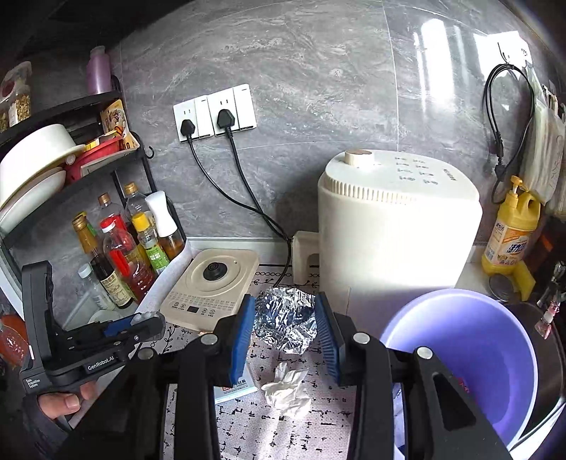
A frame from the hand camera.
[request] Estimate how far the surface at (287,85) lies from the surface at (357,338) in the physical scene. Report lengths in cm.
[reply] It's about 39 centimetres.
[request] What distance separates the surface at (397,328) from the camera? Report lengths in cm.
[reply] It's about 16 centimetres away.
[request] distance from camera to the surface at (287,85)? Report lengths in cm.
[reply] 31 centimetres, roughly.
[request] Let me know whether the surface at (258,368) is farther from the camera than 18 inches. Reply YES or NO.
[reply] NO
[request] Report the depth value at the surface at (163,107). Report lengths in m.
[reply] Its depth is about 0.35 metres.
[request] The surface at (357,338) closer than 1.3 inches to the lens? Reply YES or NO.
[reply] NO
